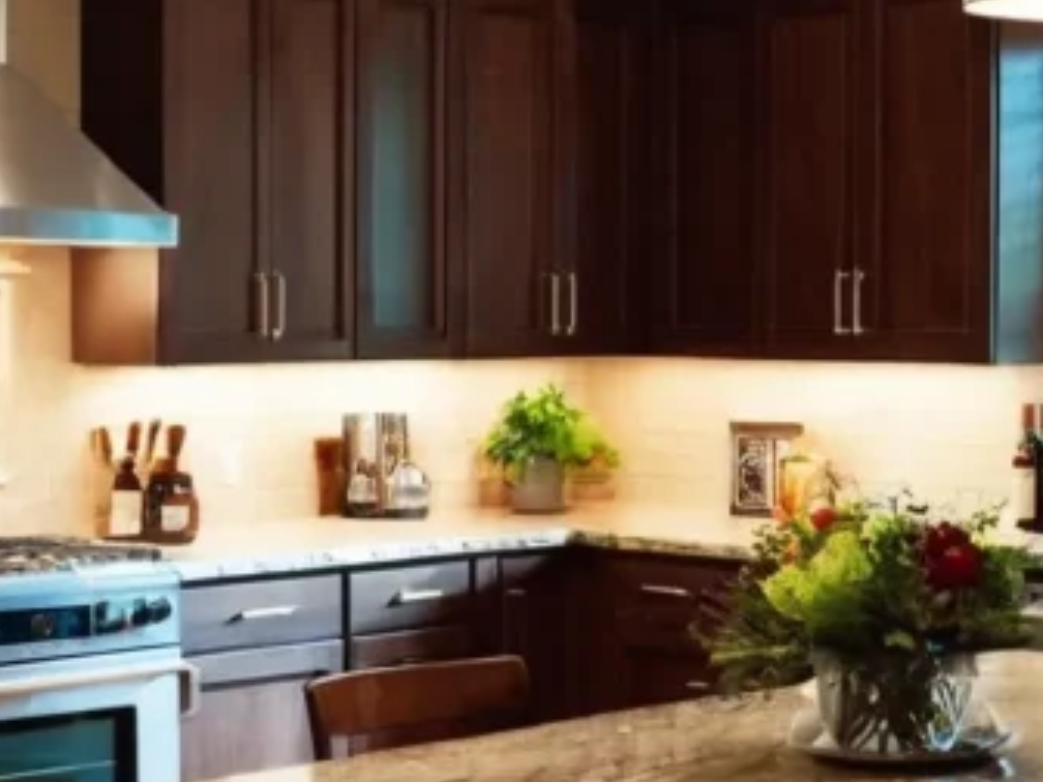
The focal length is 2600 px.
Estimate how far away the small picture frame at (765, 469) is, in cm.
705.9
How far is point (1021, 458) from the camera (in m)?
6.457
